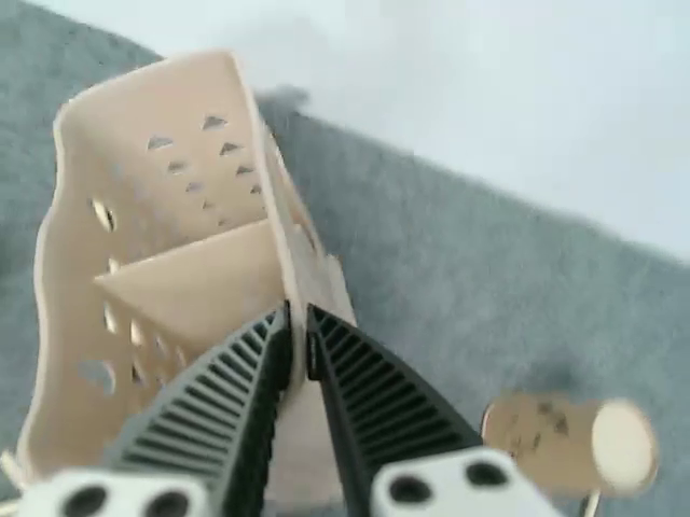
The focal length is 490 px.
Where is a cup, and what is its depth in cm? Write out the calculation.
Position in the image: (571, 436)
Edges: (564, 496), (573, 400)
Span in the image = √((573 − 564)² + (496 − 400)²) = 96 px
Physical span ≈ 5.7 cm
Depth = focal length × physical span ÷ span in the image = 490 × 5.7 ÷ 96 = 29.1 cm
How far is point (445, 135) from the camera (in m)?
0.38
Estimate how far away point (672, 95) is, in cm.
31.2
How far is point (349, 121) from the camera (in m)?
0.38
